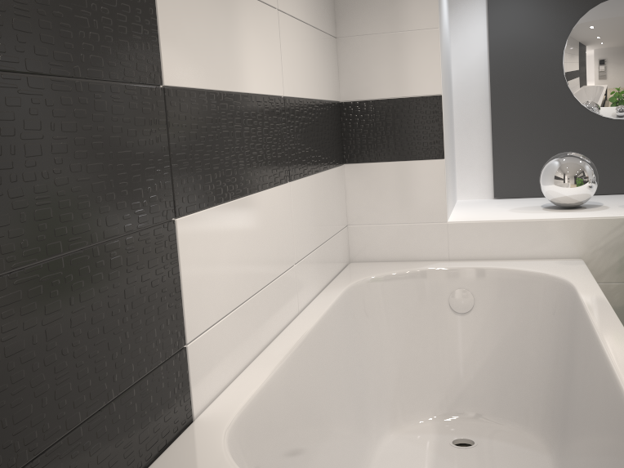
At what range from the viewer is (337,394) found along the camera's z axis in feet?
8.14

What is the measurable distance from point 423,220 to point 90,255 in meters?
2.18

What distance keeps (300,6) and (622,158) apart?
81.0 inches

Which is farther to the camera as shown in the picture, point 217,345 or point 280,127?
point 280,127

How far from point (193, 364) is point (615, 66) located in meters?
2.92

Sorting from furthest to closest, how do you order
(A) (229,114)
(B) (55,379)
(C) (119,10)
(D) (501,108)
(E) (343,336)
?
(D) (501,108)
(E) (343,336)
(A) (229,114)
(C) (119,10)
(B) (55,379)

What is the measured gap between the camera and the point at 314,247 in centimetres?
271

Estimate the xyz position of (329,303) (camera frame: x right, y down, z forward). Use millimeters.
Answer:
(63, 247, 2583)

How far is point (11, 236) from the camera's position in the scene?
1.03 metres

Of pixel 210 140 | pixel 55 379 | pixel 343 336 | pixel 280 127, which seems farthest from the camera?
pixel 343 336

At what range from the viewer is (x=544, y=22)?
12.2 feet

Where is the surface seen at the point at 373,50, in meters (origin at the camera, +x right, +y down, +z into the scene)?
(0.27, -0.81, 3.15)

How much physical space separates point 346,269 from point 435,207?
1.58ft

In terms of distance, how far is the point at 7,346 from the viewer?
3.35ft

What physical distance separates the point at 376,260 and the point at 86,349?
7.19 feet

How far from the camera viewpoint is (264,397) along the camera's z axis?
1.81 m

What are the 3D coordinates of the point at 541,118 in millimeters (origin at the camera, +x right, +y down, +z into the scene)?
(1216, -609, 3803)

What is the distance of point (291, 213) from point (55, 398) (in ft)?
4.54

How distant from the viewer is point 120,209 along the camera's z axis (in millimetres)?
1329

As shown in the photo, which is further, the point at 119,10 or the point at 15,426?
the point at 119,10

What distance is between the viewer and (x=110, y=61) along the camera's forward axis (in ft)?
4.29

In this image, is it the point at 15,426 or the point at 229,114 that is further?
the point at 229,114

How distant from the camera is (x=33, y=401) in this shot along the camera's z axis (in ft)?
3.53
